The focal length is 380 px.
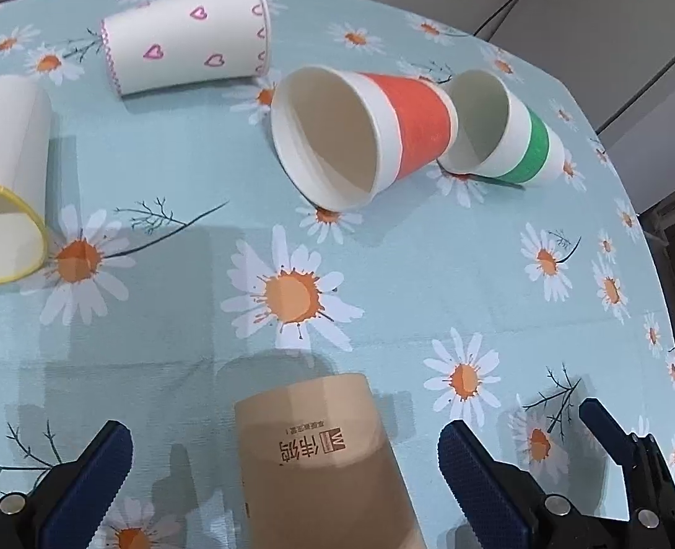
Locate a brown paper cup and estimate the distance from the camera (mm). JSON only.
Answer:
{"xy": [327, 509], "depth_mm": 96}

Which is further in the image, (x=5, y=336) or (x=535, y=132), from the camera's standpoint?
(x=535, y=132)

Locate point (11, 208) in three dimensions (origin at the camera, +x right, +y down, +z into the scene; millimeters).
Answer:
(-158, -39, 136)

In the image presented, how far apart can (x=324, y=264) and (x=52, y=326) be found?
0.133 m

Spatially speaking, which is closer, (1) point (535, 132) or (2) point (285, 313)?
(2) point (285, 313)

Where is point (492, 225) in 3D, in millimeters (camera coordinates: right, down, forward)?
(109, -36, 251)

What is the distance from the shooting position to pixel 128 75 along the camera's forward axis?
6.58 inches

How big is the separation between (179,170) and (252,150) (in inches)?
1.69

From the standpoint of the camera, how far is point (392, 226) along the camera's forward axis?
0.711 ft

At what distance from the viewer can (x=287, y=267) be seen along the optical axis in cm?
18.3

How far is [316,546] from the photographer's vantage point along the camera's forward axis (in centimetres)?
9.1

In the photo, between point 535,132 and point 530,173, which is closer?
point 535,132

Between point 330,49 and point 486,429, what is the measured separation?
29.4cm

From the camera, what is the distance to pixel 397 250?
211mm

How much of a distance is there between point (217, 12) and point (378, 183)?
13.0 cm

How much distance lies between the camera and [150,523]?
11.7 cm

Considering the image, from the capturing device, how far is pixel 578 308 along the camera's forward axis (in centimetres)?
25.9

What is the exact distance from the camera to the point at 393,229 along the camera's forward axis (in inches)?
8.50
